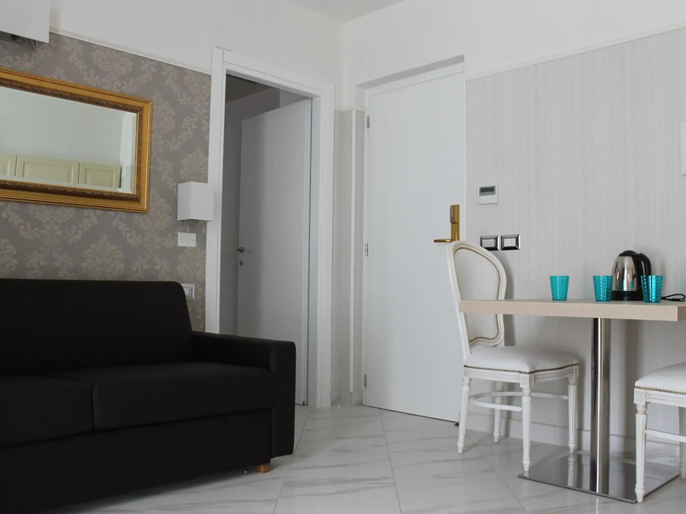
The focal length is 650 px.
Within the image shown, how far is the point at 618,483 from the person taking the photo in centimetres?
262

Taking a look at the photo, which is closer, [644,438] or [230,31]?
[644,438]

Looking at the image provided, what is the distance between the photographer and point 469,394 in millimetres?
3280

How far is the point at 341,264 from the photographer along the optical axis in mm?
4461

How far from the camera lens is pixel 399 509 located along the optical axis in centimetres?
234

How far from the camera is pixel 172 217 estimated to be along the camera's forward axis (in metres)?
3.55

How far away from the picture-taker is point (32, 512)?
6.98 feet

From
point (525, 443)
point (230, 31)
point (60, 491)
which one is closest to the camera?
point (60, 491)

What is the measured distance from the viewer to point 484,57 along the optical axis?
12.4 ft

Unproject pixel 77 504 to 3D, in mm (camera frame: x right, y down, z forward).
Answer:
(-982, 915, 2388)

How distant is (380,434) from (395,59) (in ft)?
7.89

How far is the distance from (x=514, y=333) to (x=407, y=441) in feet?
2.75

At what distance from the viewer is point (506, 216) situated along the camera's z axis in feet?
11.9

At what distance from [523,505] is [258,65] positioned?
9.57 feet

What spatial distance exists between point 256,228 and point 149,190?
1.49 m

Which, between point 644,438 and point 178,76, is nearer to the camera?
point 644,438

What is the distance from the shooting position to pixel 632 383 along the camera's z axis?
10.1 ft

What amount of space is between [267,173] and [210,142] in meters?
1.08

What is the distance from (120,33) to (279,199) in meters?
1.65

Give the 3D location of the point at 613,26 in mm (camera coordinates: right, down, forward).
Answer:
(1361, -1157, 3233)

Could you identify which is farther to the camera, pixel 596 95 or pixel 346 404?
pixel 346 404

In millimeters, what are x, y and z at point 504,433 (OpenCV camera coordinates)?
(897, 981, 3583)

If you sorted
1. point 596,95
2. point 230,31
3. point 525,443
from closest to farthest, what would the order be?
point 525,443
point 596,95
point 230,31
